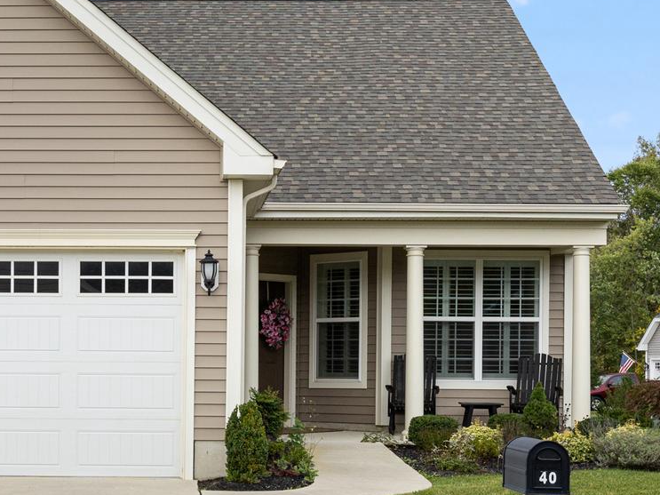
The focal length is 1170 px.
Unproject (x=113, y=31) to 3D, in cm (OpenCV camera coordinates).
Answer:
(-245, -243, 1332)

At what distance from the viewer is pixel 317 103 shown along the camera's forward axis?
19.7m

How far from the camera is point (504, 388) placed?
18.1m

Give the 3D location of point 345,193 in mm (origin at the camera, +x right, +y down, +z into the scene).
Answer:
(192, -753, 17097)

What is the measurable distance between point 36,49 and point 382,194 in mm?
5727

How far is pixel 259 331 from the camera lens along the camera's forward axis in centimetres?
1853

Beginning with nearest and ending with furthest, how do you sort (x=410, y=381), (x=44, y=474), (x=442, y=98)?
1. (x=44, y=474)
2. (x=410, y=381)
3. (x=442, y=98)

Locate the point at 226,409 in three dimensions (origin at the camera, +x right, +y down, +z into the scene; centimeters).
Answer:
(-116, 182, 1317)

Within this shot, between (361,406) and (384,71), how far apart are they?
6011mm

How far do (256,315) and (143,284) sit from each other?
295 centimetres

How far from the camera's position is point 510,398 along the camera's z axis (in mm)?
17998

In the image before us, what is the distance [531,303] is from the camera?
60.8 ft

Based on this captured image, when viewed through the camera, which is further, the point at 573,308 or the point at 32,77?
the point at 573,308

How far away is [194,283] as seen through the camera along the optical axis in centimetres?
1330

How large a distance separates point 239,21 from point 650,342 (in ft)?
129

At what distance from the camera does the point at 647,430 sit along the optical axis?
15.6m

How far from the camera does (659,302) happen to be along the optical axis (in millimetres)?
64076

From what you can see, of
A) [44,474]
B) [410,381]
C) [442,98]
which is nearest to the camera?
[44,474]

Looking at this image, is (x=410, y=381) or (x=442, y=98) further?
(x=442, y=98)

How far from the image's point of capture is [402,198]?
17.1 meters

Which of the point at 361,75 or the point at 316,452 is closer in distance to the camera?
the point at 316,452

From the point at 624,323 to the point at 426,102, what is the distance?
3649cm

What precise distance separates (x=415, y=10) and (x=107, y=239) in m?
11.3
